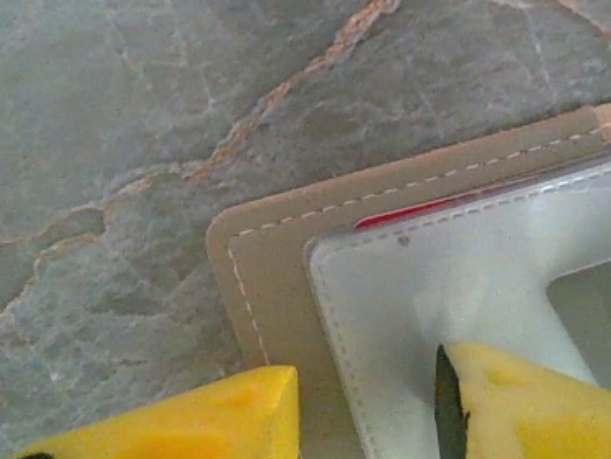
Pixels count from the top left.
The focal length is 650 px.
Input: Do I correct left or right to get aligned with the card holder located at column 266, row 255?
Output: left
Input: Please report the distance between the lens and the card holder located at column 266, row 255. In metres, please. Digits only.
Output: 0.10
